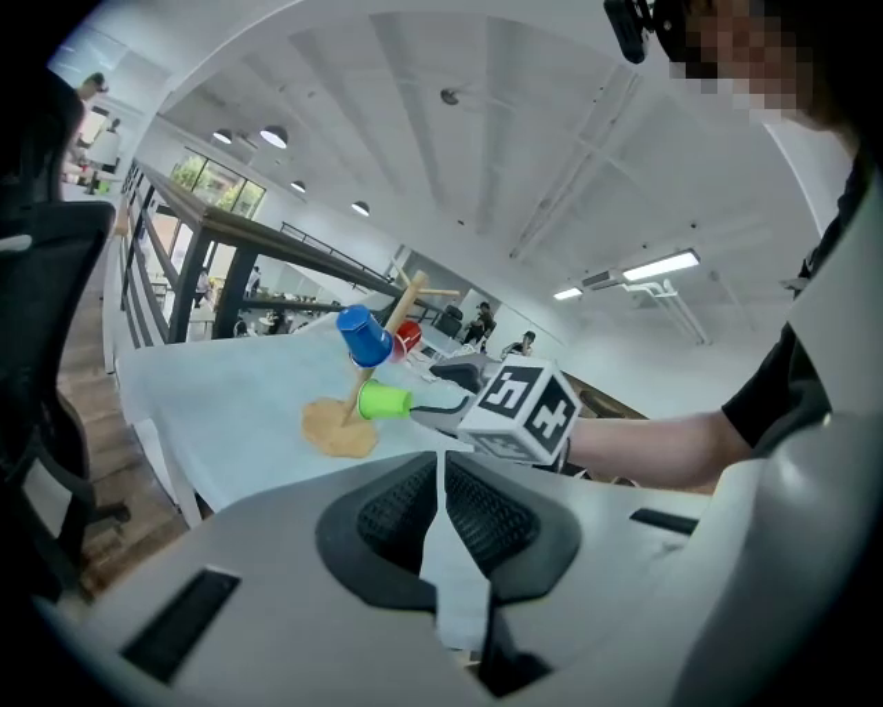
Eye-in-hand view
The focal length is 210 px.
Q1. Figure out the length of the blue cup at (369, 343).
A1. 9.3cm

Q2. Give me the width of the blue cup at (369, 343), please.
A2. 5.2cm

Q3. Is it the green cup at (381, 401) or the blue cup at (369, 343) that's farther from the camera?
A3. The green cup

